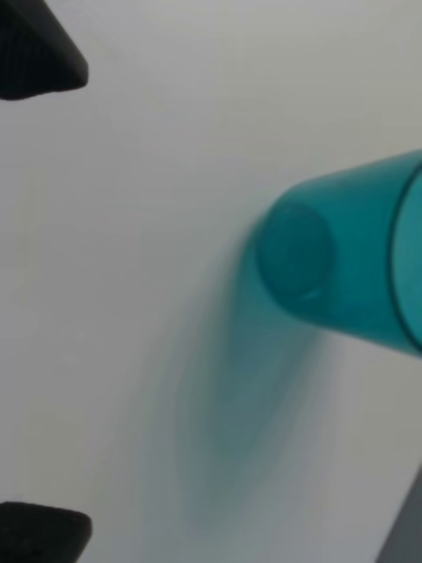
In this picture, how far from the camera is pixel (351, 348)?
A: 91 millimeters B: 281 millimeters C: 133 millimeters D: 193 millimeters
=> B
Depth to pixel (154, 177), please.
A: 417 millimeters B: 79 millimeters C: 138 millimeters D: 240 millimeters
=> D
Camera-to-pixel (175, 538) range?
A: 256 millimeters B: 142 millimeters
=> A
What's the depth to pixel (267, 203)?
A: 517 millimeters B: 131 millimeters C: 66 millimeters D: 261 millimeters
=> D
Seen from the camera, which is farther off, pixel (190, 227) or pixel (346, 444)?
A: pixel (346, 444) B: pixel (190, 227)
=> A
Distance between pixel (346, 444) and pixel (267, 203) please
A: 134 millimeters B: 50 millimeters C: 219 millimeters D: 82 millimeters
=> A
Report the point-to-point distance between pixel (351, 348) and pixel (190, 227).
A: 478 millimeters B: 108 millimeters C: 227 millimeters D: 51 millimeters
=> B
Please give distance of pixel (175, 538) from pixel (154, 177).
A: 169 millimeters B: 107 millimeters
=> A
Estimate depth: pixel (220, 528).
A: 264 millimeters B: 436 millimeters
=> A
